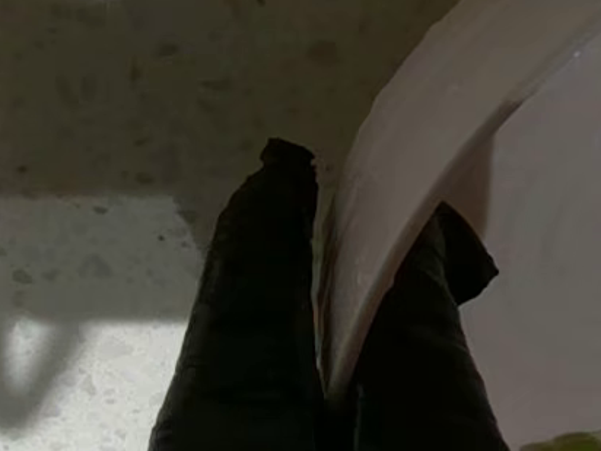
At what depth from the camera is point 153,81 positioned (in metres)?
0.14

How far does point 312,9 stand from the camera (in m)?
0.14

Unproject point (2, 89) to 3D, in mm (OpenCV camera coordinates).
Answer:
(-45, -21, 141)

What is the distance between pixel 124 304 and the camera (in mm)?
158

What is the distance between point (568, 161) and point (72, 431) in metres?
0.10

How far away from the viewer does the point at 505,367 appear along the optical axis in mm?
169

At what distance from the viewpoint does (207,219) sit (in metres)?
0.15

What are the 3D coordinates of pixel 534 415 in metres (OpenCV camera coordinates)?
(0.042, 0.034, 0.173)

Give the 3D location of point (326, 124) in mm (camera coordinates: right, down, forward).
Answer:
(4, -15, 146)

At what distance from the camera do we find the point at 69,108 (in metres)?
0.14

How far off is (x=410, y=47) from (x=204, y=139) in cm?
3.3

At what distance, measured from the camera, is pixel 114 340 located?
160mm

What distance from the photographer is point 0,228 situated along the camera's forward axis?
0.15 m

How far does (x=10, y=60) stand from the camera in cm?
14.0
